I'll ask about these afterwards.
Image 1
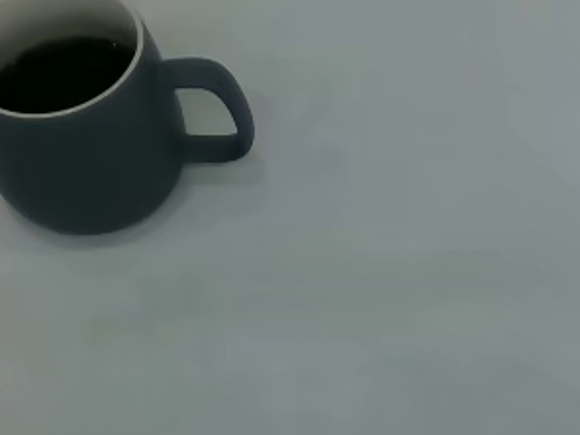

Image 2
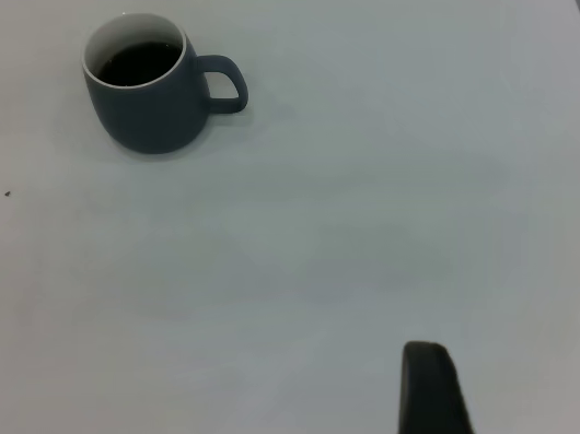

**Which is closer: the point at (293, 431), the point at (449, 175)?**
The point at (293, 431)

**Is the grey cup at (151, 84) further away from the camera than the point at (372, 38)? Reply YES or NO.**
NO

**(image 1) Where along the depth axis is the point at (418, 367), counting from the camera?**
Roughly 21.1 inches

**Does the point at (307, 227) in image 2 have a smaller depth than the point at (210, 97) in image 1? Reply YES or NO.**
YES

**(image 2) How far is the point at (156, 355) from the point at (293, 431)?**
Roughly 4.5 inches

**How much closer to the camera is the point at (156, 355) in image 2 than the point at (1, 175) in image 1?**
3.2 inches

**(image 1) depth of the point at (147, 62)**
Roughly 21.6 inches

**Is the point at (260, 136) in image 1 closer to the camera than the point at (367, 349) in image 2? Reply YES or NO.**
NO

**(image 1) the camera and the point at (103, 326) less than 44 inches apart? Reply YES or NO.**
YES

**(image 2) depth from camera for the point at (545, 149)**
Roughly 22.5 inches

